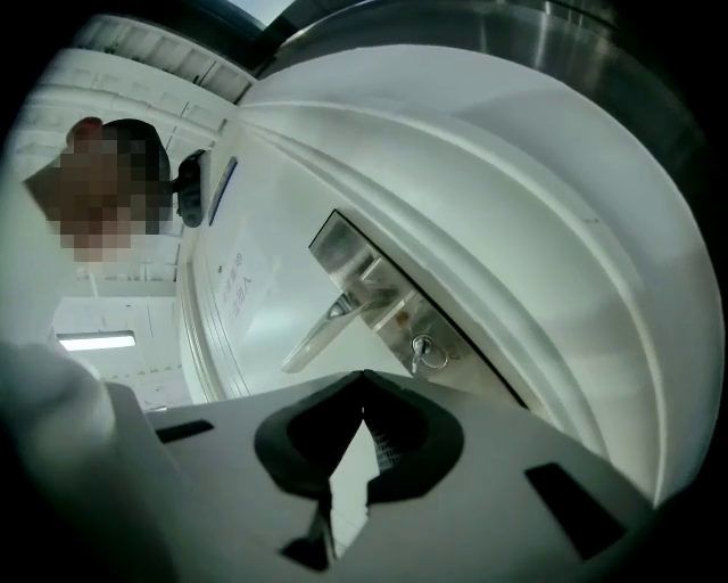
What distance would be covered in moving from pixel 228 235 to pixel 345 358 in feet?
1.659

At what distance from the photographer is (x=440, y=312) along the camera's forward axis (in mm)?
154

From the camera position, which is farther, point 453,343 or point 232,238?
point 232,238

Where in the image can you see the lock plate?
[381,298]

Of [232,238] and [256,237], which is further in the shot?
[232,238]

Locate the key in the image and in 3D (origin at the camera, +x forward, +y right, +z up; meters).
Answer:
(422, 347), at (0.158, 0.056, -0.057)

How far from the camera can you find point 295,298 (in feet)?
0.871

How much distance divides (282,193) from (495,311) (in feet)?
1.225

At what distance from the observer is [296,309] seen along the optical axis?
0.866ft

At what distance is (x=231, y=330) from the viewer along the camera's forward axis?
1.327 ft

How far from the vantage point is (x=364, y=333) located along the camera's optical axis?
205 millimetres

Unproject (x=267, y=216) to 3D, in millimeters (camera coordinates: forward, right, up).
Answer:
(311, -199, 150)

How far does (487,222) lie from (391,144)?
0.114 metres

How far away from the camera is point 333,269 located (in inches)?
8.67

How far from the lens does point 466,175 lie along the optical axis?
0.341 feet

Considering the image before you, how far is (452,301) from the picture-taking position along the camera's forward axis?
0.506 feet

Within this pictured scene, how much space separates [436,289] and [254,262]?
0.358 metres

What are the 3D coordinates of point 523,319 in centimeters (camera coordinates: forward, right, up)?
(10.0, 11.7, -2.2)

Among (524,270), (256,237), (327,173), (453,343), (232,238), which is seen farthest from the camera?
(232,238)
